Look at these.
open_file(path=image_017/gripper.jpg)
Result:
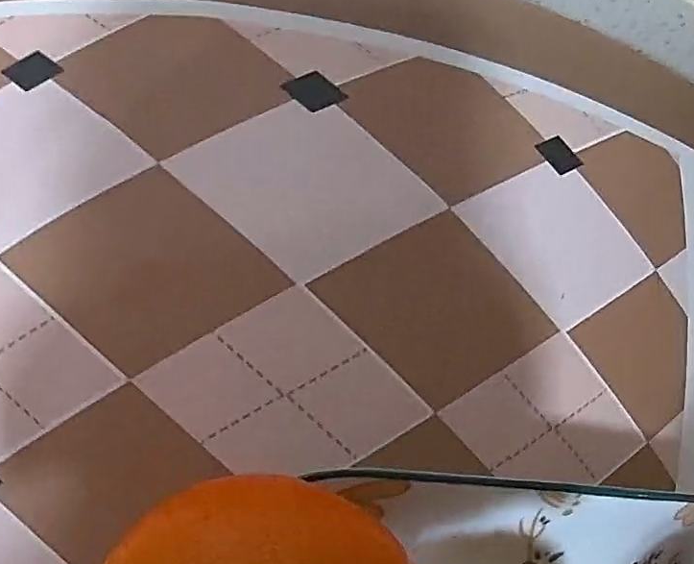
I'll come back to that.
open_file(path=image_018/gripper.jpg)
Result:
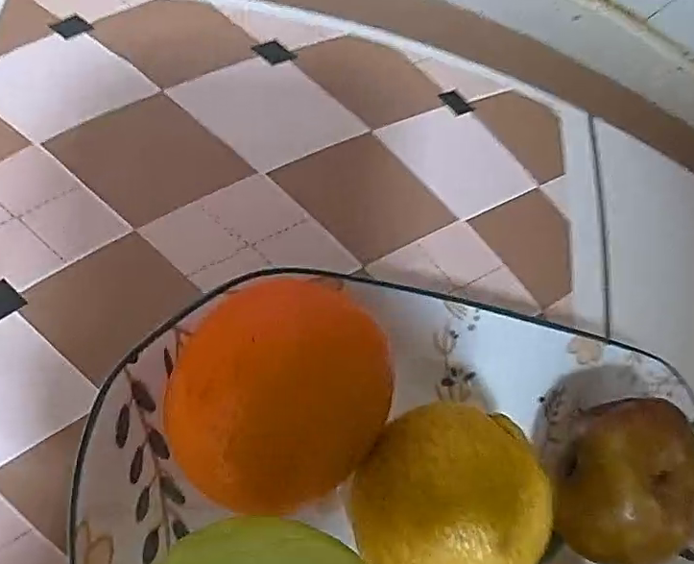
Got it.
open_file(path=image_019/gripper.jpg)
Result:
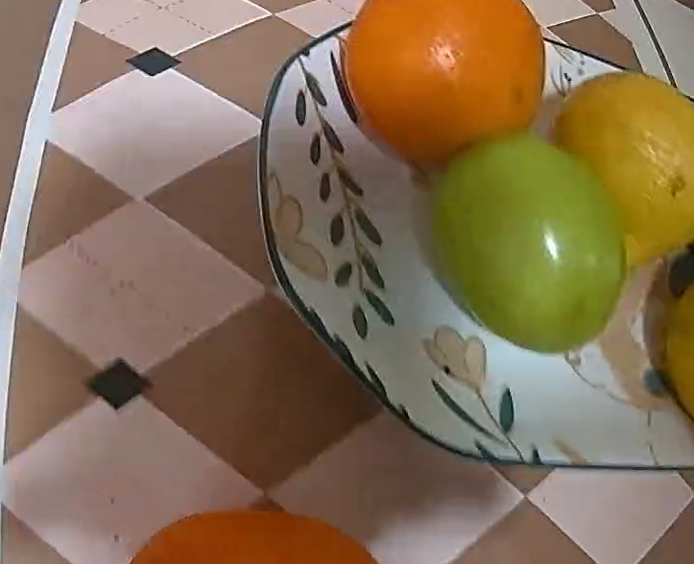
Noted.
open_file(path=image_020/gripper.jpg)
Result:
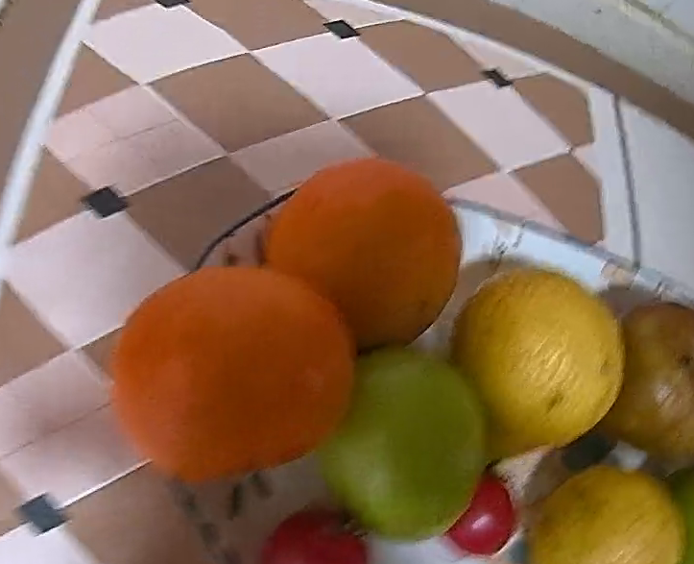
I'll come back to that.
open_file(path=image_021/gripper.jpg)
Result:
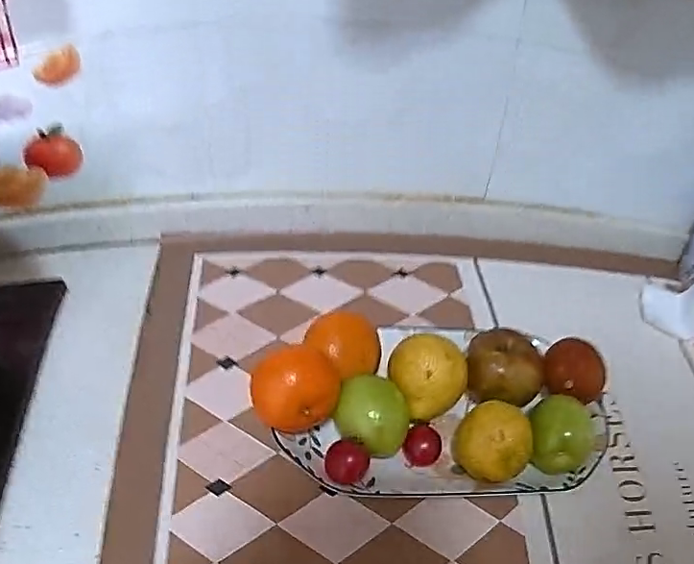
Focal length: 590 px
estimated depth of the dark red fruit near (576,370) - 43.6 cm
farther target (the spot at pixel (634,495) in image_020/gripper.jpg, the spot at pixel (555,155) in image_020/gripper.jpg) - the spot at pixel (555,155) in image_020/gripper.jpg
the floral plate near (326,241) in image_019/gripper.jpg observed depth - 16.9 cm
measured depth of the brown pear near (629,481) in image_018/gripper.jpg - 16.8 cm
